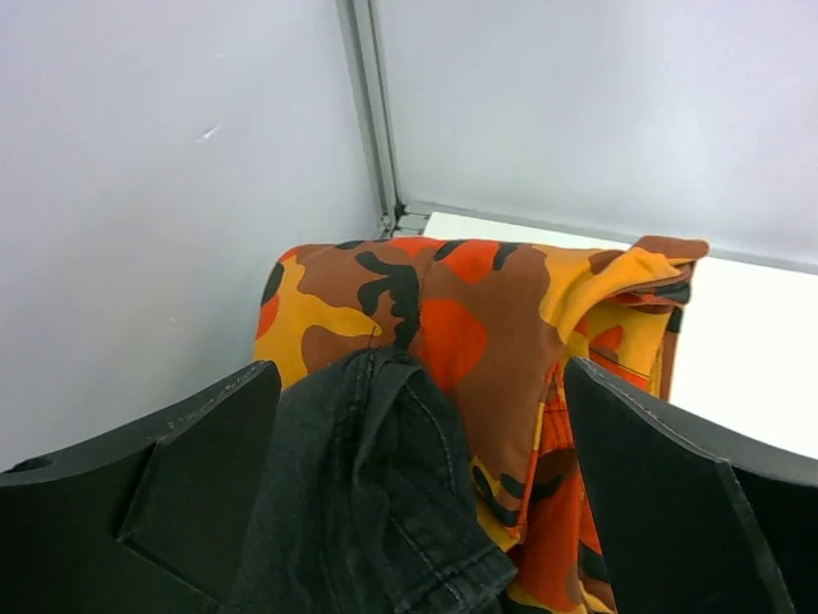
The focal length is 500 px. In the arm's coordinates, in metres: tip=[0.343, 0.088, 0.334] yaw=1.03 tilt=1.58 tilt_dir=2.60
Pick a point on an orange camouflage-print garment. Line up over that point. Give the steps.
Orange camouflage-print garment: at (499, 308)
Spot straight below the gripper: (438, 518)
Offset right in the picture ~ 0.036 m
Offset up in the picture ~ 0.091 m
Picture right, in the arm's axes = (cos(yaw), sin(yaw)) = (cos(1.03), sin(1.03)) = (0.515, 0.857)
Picture up, in the arm's axes = (-sin(yaw), cos(yaw)) = (-0.857, 0.515)
Move = offset right * picture right + offset up * picture up = 0.036 * (0.515, 0.857) + 0.091 * (-0.857, 0.515) = (-0.059, 0.078) m
Goal = tip + move = (0.343, 0.088) + (-0.059, 0.078) = (0.284, 0.166) m
Length of the move = sqrt((-0.059)**2 + 0.078**2) = 0.098 m
Lined up to begin with (within 0.02 m)? 0.098 >= 0.02, so no
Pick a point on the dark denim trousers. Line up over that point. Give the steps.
Dark denim trousers: at (372, 500)
Spot straight below the gripper: (438, 518)
Offset right in the picture ~ -0.033 m
Offset up in the picture ~ 0.006 m
Picture right, in the arm's axes = (cos(yaw), sin(yaw)) = (cos(1.03), sin(1.03)) = (0.515, 0.857)
Picture up, in the arm's axes = (-sin(yaw), cos(yaw)) = (-0.857, 0.515)
Move = offset right * picture right + offset up * picture up = -0.033 * (0.515, 0.857) + 0.006 * (-0.857, 0.515) = (-0.022, -0.025) m
Goal = tip + move = (0.343, 0.088) + (-0.022, -0.025) = (0.321, 0.063) m
Length of the move = sqrt((-0.022)**2 + (-0.025)**2) = 0.033 m
Lined up to begin with (within 0.02 m)? 0.033 >= 0.02, so no
